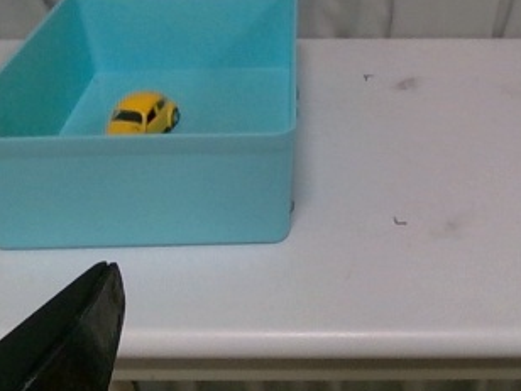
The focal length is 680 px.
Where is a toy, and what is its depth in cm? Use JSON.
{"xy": [144, 110], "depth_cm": 59.1}
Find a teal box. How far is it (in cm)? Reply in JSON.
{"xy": [49, 107], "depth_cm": 61.0}
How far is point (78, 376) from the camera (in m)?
0.087
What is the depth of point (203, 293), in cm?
45.3
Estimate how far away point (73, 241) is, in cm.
48.9
